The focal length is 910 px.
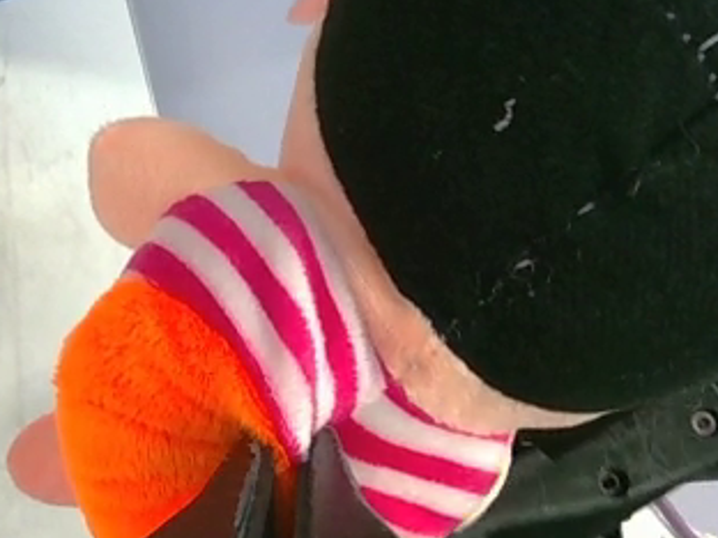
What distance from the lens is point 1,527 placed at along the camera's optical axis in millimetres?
491

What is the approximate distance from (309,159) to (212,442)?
4.8 cm

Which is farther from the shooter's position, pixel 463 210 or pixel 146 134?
pixel 146 134

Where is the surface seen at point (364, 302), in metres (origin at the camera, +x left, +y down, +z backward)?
(-0.001, 0.005, -0.144)

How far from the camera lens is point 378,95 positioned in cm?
14.1

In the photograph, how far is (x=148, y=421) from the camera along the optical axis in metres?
0.136

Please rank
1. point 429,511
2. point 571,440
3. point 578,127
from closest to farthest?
point 578,127 → point 429,511 → point 571,440

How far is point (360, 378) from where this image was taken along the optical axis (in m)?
0.143

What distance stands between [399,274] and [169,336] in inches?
1.44

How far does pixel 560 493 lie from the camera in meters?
0.237

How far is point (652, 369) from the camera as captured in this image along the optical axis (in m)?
0.137

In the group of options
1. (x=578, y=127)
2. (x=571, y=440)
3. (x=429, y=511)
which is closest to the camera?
(x=578, y=127)

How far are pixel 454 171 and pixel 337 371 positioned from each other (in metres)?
0.035

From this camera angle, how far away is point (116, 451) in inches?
5.45

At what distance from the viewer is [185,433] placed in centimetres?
13.5

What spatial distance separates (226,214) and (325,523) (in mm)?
61

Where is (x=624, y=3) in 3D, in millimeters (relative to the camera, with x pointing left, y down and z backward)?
(-37, -37, -130)

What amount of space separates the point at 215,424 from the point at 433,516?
46 mm

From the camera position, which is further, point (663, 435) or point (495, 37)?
point (663, 435)

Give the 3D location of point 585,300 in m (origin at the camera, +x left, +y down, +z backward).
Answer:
(-0.033, 0.005, -0.135)

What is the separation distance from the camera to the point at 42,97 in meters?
0.630

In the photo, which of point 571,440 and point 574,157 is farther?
point 571,440

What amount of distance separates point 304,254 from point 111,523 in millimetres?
53
